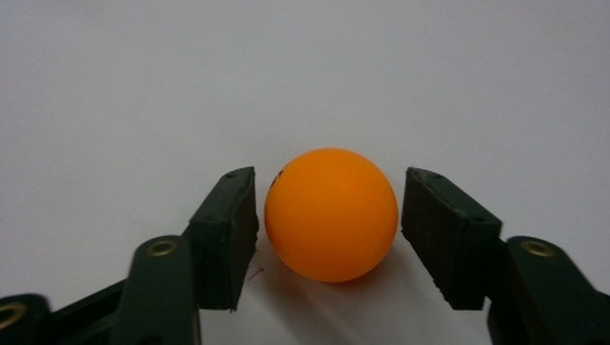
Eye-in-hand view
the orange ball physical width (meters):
0.035
